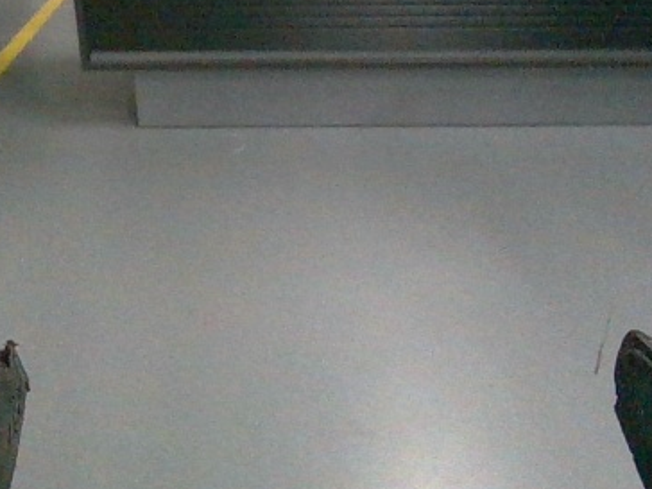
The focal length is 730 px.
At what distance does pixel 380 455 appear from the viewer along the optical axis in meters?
0.844

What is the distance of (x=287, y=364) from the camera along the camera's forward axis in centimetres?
95.7

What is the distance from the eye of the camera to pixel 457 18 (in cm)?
142.6

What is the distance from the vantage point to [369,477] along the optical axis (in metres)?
0.818

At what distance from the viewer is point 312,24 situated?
1.392 meters

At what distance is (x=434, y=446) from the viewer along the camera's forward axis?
2.823ft
